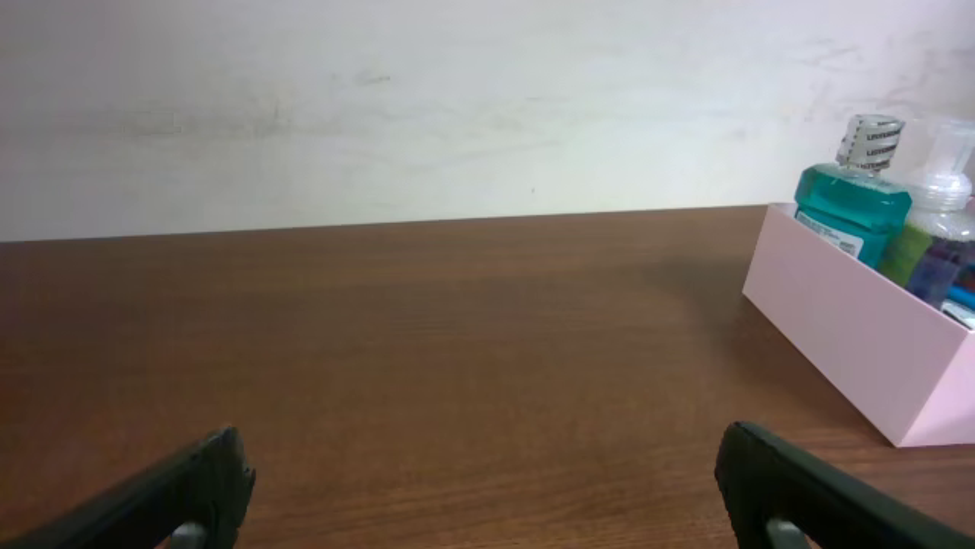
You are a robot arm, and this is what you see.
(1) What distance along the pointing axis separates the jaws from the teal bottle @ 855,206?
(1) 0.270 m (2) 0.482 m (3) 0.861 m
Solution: 1
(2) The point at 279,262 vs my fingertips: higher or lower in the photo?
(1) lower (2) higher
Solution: 2
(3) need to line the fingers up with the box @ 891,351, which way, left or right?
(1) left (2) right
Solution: 2
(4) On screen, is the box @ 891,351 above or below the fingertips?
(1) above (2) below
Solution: 1
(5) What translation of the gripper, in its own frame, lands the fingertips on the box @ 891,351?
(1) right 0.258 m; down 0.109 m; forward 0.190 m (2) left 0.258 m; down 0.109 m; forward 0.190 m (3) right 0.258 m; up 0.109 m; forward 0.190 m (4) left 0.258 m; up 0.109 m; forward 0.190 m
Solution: 1
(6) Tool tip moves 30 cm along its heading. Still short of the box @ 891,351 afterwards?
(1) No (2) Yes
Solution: 1
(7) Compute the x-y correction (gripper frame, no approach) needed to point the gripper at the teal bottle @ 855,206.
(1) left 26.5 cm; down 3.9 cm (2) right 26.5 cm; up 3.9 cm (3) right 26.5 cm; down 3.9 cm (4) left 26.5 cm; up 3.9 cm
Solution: 3
